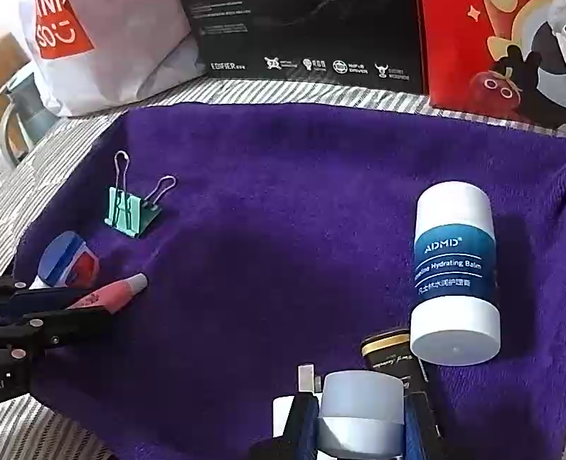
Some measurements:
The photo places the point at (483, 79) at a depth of 23.9 cm.
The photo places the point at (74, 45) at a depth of 34.3 cm.
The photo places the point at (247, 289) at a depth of 22.4 cm.
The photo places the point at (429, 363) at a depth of 16.9 cm.
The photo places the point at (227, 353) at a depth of 20.4 cm.
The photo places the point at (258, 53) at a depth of 35.2 cm.
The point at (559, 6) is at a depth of 15.5 cm.
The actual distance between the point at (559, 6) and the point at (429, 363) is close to 17.8 cm.
